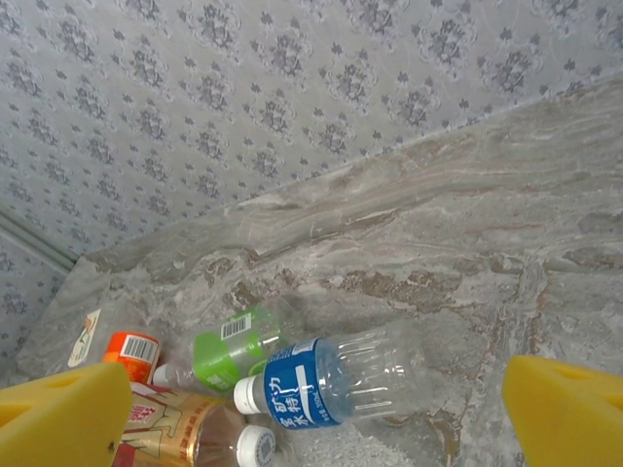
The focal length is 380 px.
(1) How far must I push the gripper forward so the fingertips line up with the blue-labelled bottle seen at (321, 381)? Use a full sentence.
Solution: Moving straight along its axis, the tool tip reaches the level of the blue-labelled bottle seen at (321, 381) after 135 millimetres.
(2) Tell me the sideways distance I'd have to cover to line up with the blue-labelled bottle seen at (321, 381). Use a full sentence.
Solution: For the fingers to line up with the blue-labelled bottle seen at (321, 381), the hand should shift 6 millimetres to the right.
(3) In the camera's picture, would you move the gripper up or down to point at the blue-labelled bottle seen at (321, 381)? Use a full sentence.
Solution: To be aimed dead at the blue-labelled bottle seen at (321, 381), I should move in my camera view down.
